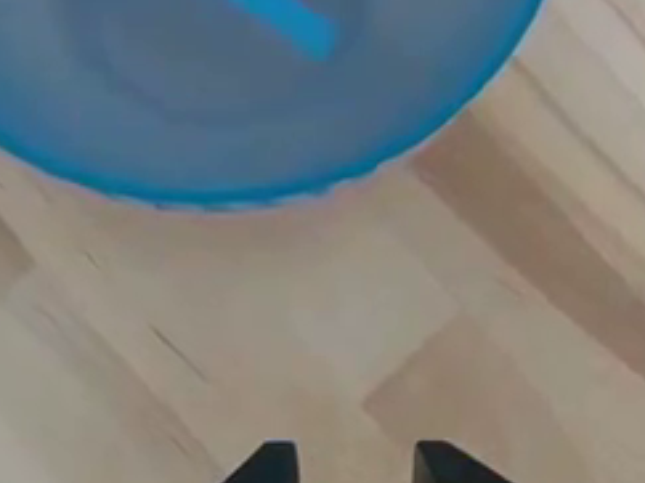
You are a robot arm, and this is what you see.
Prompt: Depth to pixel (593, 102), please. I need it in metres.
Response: 0.29 m.

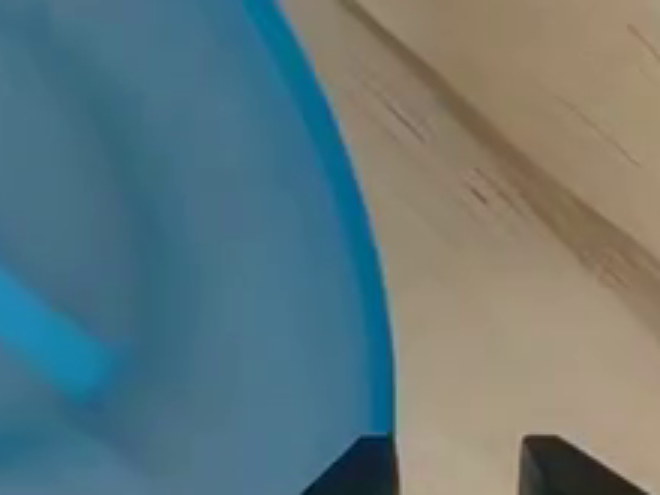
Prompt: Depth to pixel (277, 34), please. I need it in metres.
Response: 0.16 m.

